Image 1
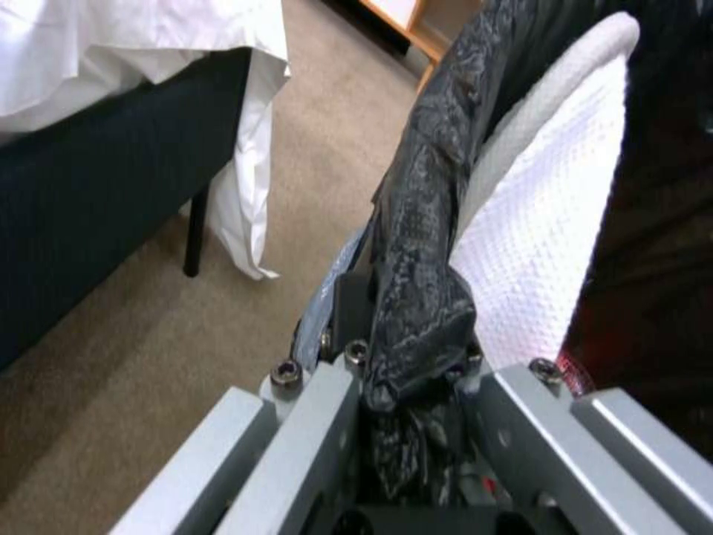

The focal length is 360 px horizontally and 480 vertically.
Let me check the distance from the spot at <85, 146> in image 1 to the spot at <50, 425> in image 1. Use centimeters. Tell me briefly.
About 32.3 centimeters.
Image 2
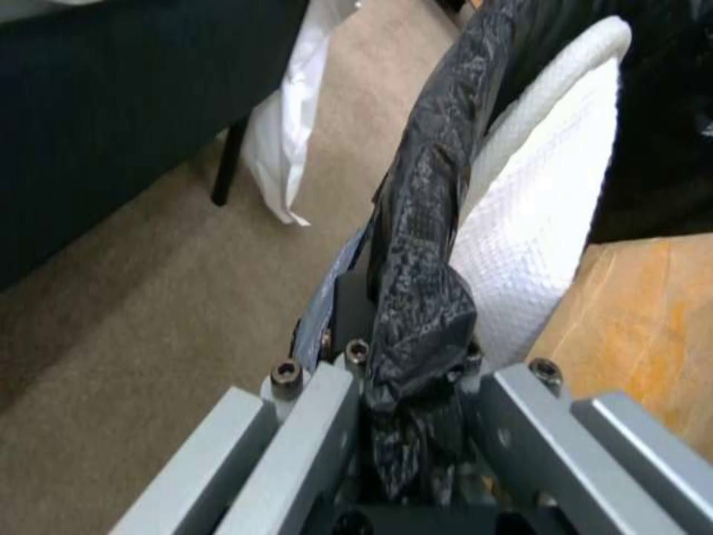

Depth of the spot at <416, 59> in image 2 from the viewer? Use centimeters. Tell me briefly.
Around 125.3 centimeters.
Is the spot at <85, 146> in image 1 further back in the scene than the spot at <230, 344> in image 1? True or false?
false
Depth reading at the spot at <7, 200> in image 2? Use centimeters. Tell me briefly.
Roughly 22.4 centimeters from the viewpoint.
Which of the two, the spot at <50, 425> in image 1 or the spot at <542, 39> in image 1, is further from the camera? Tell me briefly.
The spot at <50, 425> in image 1 is farther.
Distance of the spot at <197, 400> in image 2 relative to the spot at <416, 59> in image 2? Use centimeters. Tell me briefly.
About 110.7 centimeters.
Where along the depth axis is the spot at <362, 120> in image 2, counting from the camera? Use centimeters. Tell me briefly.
Looks like 92.7 centimeters.
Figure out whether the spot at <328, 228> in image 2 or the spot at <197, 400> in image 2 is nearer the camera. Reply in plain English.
The spot at <197, 400> in image 2, by the look of it.
